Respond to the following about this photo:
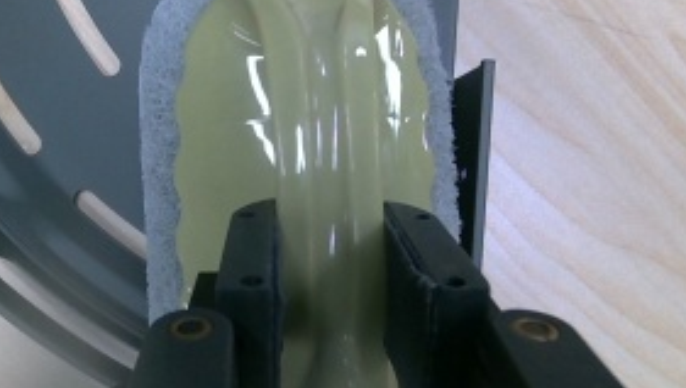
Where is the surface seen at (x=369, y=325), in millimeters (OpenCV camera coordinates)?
(5, 25, 100)

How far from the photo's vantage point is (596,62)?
0.197 metres

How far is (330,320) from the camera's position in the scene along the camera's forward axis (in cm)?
9.7

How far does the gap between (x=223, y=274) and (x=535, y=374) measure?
0.043m

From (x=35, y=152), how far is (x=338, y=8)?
13.5 centimetres

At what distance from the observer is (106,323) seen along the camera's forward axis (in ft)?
0.607

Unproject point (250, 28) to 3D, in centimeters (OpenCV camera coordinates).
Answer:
(-1.8, -3.2, 10.2)

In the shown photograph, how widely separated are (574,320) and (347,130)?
5.78 inches

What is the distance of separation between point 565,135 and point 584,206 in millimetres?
26

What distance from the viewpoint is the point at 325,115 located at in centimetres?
9.7

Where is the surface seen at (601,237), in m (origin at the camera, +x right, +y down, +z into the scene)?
(0.092, 0.016, 0.202)

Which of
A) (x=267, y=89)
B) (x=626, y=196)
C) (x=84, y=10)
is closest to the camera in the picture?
(x=267, y=89)

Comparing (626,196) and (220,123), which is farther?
(626,196)

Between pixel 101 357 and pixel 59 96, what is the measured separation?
92mm

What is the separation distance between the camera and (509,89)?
19.5 centimetres

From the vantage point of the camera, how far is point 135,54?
0.591 ft

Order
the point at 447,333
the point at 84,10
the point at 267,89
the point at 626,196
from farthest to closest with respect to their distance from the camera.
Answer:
the point at 626,196 > the point at 84,10 > the point at 267,89 > the point at 447,333

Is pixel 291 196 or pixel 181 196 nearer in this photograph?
pixel 291 196

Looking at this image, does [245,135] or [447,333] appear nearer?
[447,333]

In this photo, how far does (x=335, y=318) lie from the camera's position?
0.097 m

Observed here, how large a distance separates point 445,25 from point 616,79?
0.063 metres

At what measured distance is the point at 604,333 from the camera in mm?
205

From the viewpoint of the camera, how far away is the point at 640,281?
0.671 ft
